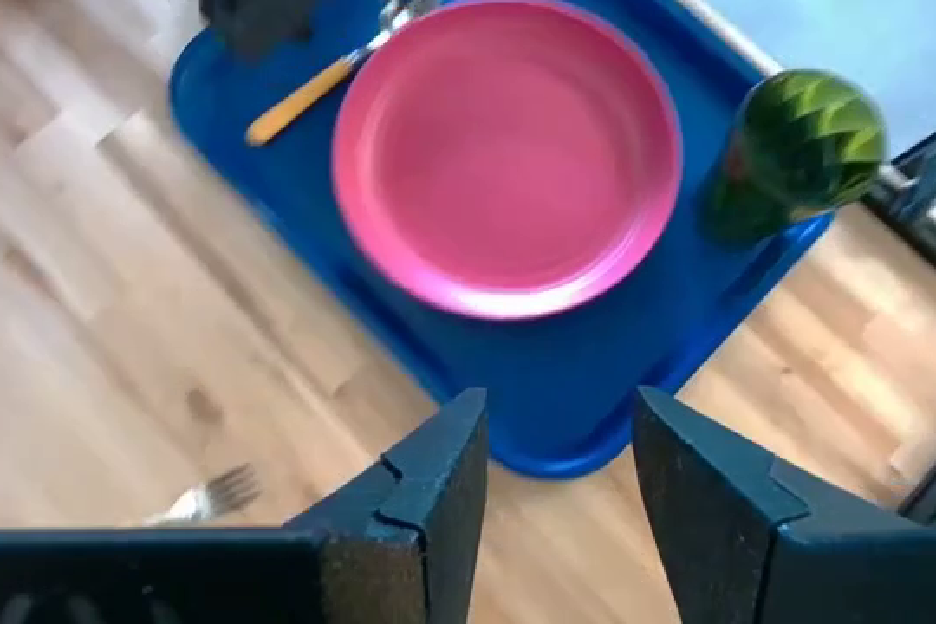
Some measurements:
Sideways adjustment for the handle seen at x=269, y=123?
A. right by 8 inches
B. left by 8 inches
Answer: B
Could you work out how far sideways the hand needs to shift to line up with the green cup seen at x=798, y=165?
A. right by 6 inches
B. left by 6 inches
Answer: A
How far do the fingertips need to slide left or right to match up with the fork seen at x=219, y=496?
A. right by 9 inches
B. left by 9 inches
Answer: B
Looking at the image, does the pink plate seen at x=508, y=136 sit to the right of the end effector?
A. No
B. Yes
Answer: A
